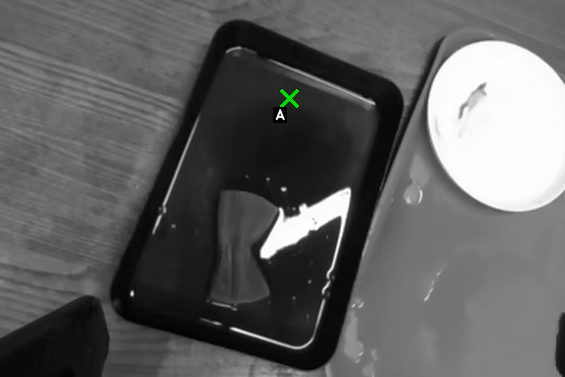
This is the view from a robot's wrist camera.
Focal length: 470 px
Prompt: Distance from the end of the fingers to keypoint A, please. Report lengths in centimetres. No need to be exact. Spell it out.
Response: thirty-eight centimetres

